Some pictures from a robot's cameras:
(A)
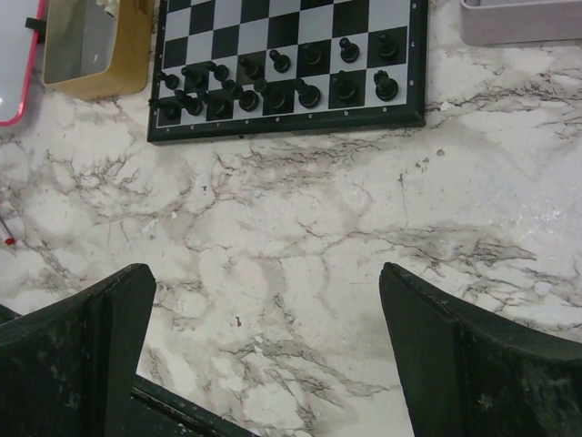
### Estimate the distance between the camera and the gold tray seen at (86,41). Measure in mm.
496 mm

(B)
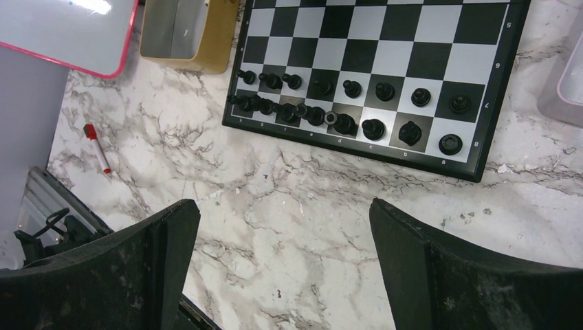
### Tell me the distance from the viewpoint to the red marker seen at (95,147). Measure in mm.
524 mm

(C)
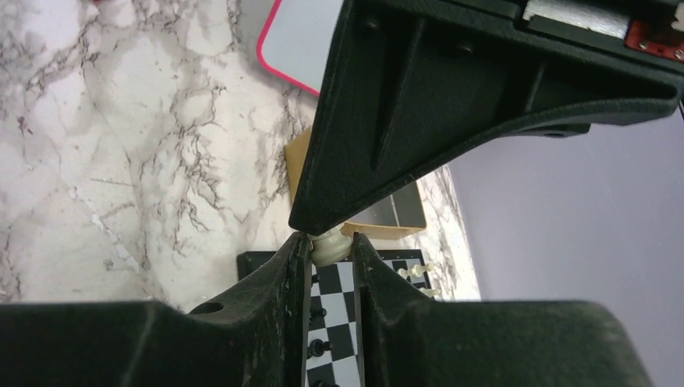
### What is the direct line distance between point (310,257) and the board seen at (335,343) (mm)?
241 mm

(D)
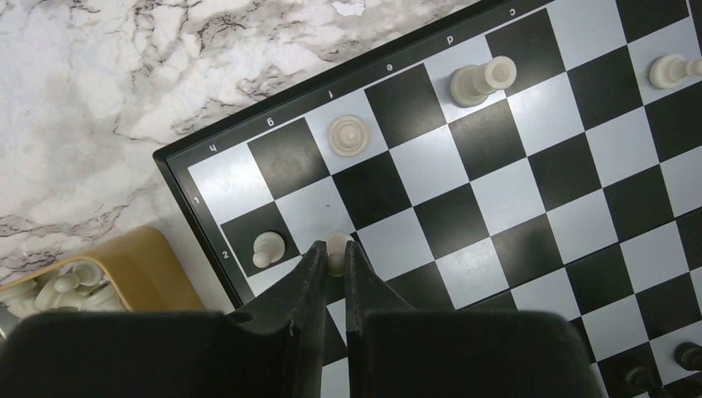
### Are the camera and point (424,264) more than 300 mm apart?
no

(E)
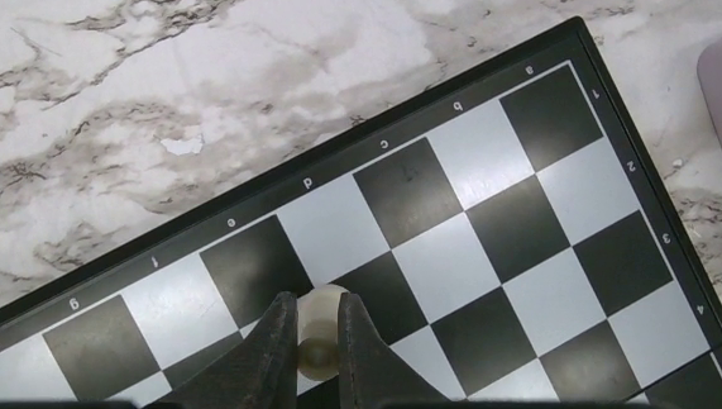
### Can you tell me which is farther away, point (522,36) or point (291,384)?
point (522,36)

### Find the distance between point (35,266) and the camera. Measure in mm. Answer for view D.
204 mm

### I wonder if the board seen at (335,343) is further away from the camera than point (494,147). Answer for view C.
no

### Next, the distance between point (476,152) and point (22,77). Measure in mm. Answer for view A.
552 mm

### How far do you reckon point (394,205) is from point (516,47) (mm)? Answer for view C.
432 mm

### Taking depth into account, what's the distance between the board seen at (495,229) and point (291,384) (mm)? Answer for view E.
132 mm

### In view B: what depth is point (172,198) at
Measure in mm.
436 mm

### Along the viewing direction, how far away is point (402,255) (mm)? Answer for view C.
477 mm

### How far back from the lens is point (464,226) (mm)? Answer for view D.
188 mm

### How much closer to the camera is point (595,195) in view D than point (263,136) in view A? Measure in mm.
194 mm

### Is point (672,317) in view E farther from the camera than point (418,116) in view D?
yes

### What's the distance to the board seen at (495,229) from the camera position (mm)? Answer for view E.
210 mm

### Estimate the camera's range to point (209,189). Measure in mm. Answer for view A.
401 mm

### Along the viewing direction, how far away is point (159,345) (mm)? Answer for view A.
409 mm

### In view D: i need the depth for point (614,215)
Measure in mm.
189 mm

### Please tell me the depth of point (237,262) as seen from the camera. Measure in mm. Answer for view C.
323 mm

